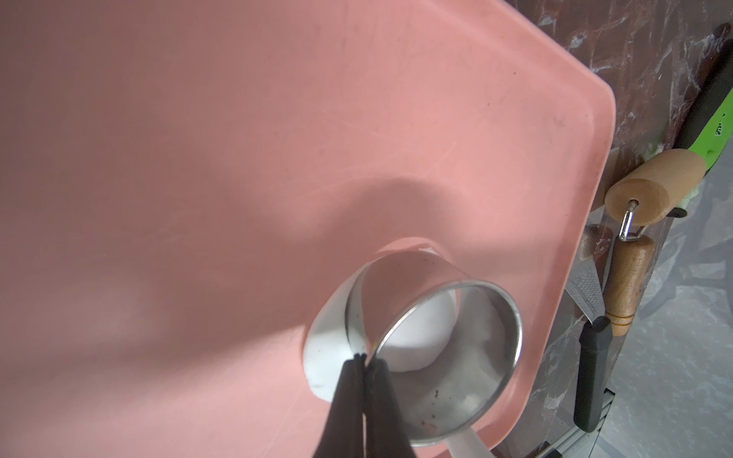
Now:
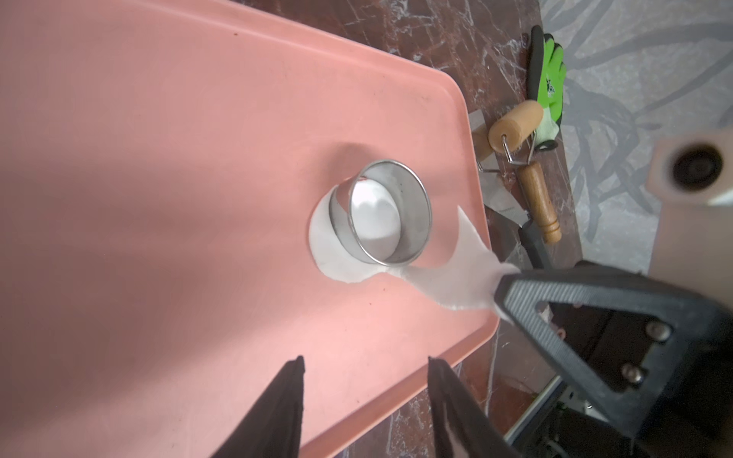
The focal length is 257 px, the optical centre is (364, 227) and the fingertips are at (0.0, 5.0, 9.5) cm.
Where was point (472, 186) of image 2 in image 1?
[559, 264]
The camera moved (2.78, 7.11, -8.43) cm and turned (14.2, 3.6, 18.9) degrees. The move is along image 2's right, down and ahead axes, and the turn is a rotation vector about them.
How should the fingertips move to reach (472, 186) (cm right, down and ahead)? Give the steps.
Match in image 1: (559, 264)
Lens distortion: small
With the camera's turn undone = (559, 264) rotated by (-14.2, -3.6, -18.9) degrees = (553, 264)
Shift in x = 553 - 472 = 81 px
Pixels from centre = 553 - 364 = 189 px
Depth = (focal length × move right - pixels from centre × move ahead) / shift = (257 × 2.78 - 189 × (-8.43)) / 81 = (714.46 - (-1593.27)) / 81 = 2307.73 / 81 = 28.5 cm
Right of the camera ≈ 12.0 cm
Down from the camera ≈ -4.3 cm
From the fingertips = (right, down, depth) - fingertips = (12.0, -4.3, 28.5) - (0.0, 5.0, 9.5) = (12.0, -9.3, 19.0) cm
Between the fingers? no
